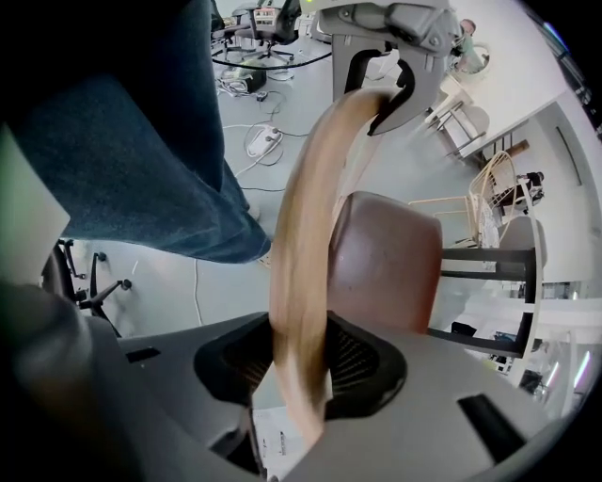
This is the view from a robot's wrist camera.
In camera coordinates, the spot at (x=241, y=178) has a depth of 0.740 meters.
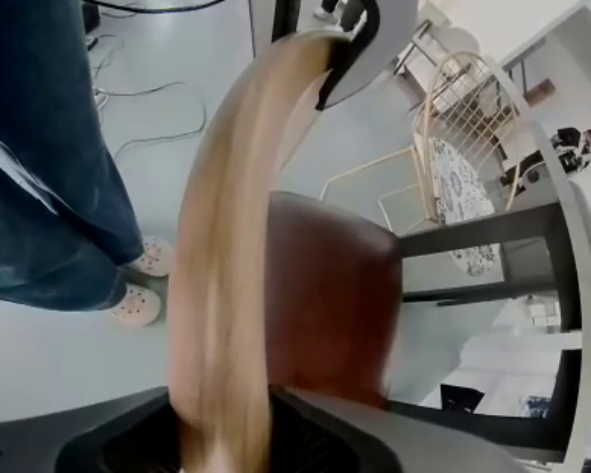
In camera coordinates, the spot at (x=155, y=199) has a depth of 0.696 meters.
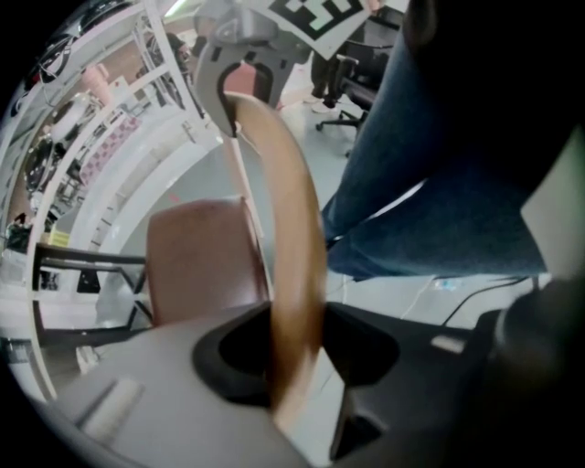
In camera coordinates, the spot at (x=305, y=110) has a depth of 1.123 meters.
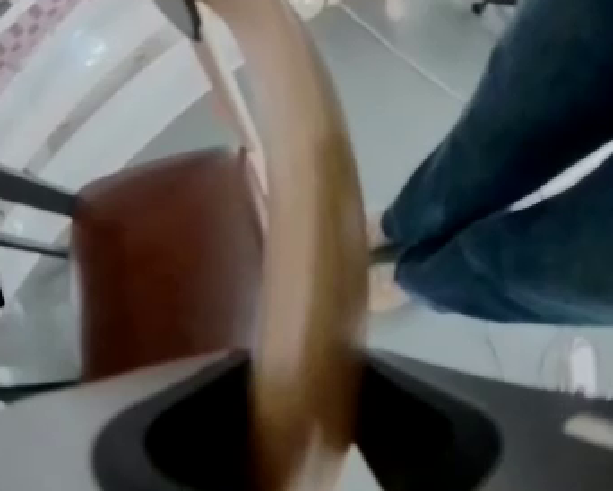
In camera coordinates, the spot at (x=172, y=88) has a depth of 1.092 meters.
